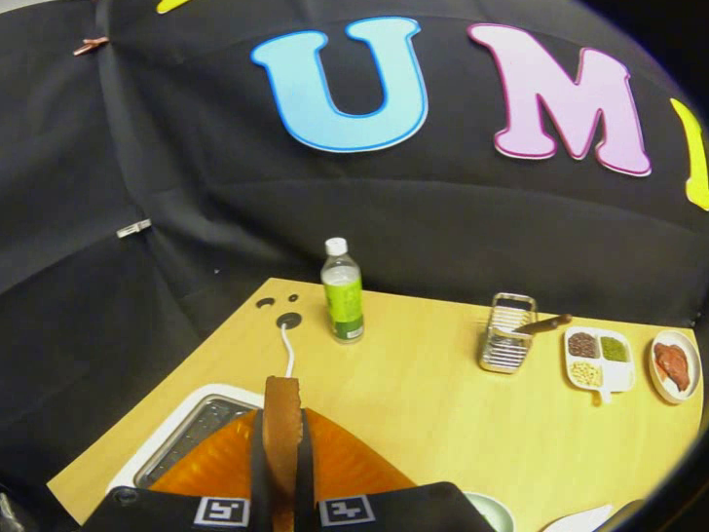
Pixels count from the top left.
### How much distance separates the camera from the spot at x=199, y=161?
27.4 inches

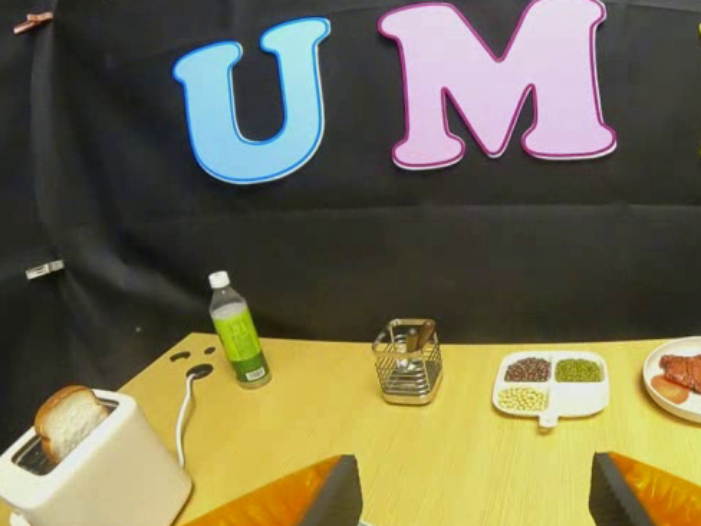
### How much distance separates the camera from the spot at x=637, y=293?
27.5 inches

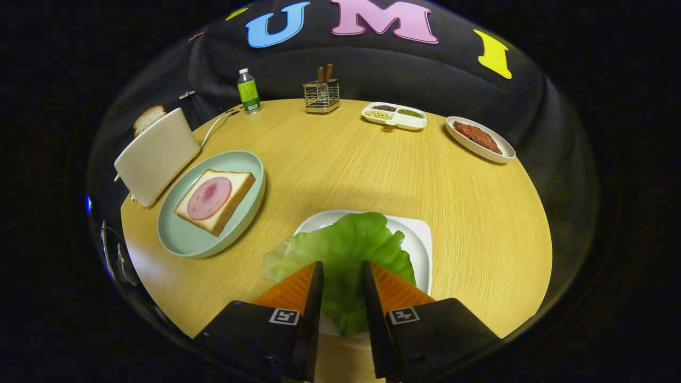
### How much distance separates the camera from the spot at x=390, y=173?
9.7 inches

